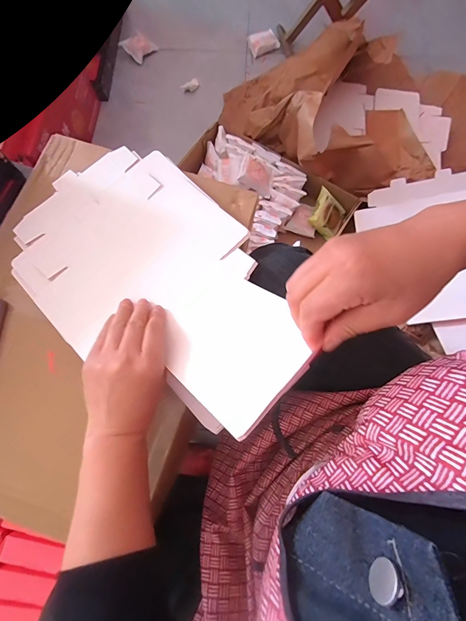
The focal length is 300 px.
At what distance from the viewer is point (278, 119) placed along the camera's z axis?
2.562ft

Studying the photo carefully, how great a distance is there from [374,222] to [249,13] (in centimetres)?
103.7

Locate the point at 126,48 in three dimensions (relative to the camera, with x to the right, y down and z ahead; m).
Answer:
(-0.356, -0.876, 1.020)

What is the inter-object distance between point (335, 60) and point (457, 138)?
0.451 meters

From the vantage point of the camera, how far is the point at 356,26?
763 millimetres

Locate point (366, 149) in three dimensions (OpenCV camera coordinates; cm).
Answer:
(33.2, -39.7, 75.4)

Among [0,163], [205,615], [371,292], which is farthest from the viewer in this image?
[0,163]

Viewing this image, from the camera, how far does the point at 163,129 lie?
1023mm

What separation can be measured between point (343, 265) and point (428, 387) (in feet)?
0.298

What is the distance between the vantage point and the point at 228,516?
13.86 inches

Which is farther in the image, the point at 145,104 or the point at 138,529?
the point at 145,104

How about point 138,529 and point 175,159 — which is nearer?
point 138,529

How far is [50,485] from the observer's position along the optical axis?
0.320 metres

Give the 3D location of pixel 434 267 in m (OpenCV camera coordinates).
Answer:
(0.124, -0.027, 0.188)

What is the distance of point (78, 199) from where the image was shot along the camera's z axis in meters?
0.393

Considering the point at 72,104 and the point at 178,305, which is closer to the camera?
the point at 178,305

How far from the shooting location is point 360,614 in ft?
0.431

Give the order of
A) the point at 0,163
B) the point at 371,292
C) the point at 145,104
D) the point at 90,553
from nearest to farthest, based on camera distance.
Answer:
the point at 371,292
the point at 90,553
the point at 0,163
the point at 145,104

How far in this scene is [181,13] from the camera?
1.145 metres

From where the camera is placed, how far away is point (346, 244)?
0.652 ft

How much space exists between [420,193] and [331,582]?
0.812 meters

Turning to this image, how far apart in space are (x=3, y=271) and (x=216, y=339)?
0.286m

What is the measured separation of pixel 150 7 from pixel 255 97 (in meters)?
0.681
